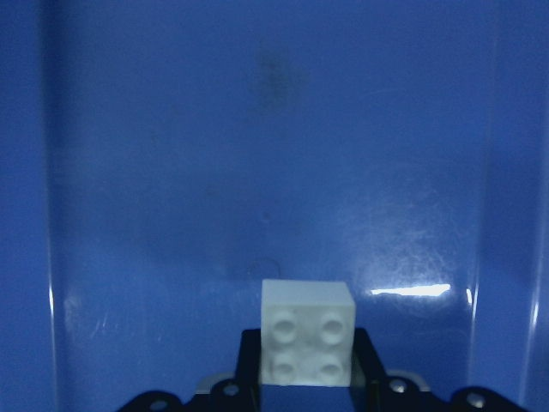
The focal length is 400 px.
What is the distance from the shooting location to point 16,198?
17.8 centimetres

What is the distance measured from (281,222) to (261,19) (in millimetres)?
94

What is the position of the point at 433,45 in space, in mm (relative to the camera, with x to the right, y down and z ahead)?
(70, -73, 183)

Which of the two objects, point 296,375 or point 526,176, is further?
point 526,176

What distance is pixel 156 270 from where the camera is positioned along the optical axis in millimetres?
199

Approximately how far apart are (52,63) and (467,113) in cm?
19.1

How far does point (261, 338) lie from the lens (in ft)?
0.46

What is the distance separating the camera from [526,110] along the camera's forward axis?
0.18 meters

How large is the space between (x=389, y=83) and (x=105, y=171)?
0.454ft

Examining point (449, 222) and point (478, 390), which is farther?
point (449, 222)

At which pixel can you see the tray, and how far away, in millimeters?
(258, 130), 187 millimeters

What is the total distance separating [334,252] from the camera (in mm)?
201

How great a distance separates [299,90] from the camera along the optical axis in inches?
7.28

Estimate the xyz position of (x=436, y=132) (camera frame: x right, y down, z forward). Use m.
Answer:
(0.074, -0.034, 0.191)

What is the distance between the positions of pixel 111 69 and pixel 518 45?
18.3 centimetres

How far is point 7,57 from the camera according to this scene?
17.0 centimetres

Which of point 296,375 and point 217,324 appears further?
point 217,324

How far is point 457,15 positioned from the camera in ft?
0.59
